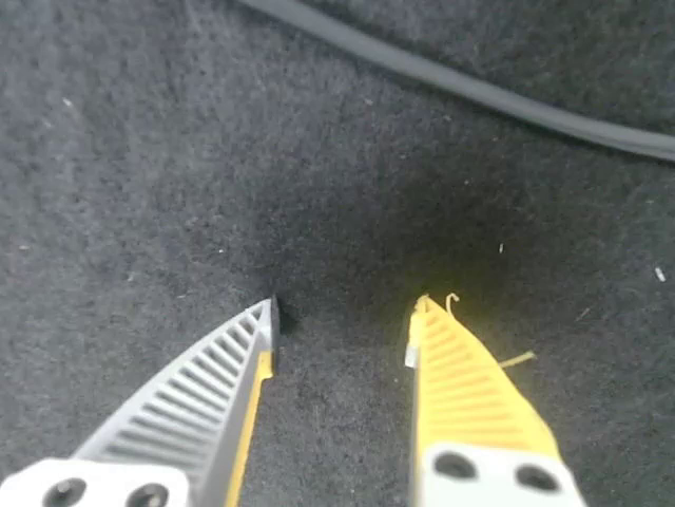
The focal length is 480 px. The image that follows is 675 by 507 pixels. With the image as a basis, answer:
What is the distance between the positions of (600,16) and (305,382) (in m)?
0.114

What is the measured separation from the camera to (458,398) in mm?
92

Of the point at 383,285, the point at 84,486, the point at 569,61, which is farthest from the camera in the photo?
the point at 383,285

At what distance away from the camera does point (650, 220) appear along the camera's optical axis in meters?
0.114

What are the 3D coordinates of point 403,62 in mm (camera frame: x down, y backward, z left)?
(-36, -94, -15)

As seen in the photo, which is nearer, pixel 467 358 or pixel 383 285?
pixel 467 358

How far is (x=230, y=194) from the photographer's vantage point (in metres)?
0.110

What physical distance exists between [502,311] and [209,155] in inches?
3.26

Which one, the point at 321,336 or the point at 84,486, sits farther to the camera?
the point at 321,336

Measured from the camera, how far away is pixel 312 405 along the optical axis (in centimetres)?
14.6

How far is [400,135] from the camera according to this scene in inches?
4.08

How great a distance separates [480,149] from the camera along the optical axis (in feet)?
0.345

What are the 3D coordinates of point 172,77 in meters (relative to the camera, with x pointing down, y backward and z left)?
(-0.034, -0.096, 0.031)

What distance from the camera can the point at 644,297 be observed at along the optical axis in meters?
0.121

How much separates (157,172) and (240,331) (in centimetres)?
4.0

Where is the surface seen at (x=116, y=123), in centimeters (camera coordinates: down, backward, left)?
(-2.6, -10.1, 4.4)

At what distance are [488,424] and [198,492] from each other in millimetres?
50

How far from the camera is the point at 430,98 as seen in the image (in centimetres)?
9.9

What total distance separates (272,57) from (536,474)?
87mm

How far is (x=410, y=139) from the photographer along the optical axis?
0.104 metres

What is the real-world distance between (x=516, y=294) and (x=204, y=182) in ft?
0.268

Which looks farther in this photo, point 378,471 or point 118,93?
point 378,471

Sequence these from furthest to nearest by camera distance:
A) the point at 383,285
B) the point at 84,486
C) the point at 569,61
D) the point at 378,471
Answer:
the point at 378,471
the point at 383,285
the point at 569,61
the point at 84,486
